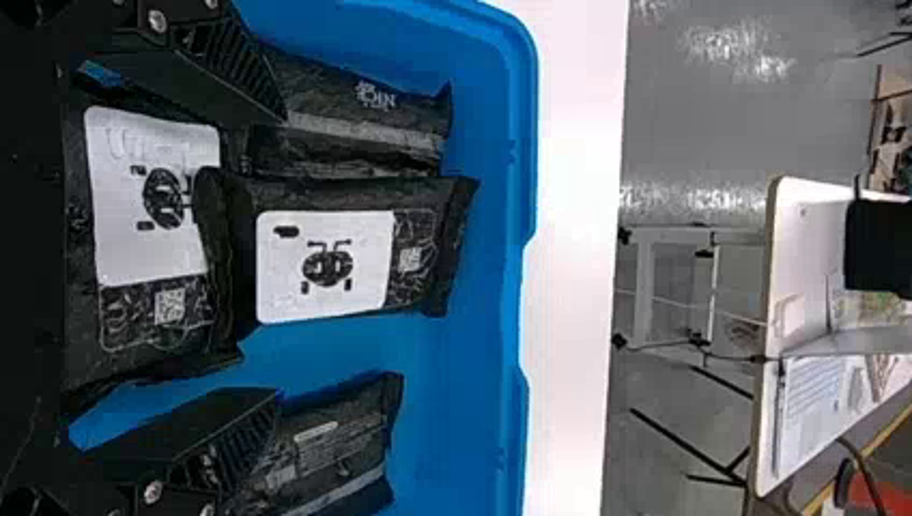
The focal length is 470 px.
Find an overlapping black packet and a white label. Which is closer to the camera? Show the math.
Overlapping black packet: at (366, 130), depth ≈ 24.3 cm
White label: at (147, 153), depth ≈ 18.2 cm
Depths: 18.2 < 24.3
Closer: white label
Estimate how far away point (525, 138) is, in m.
0.258
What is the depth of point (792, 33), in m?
2.407
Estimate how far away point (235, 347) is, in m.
0.227
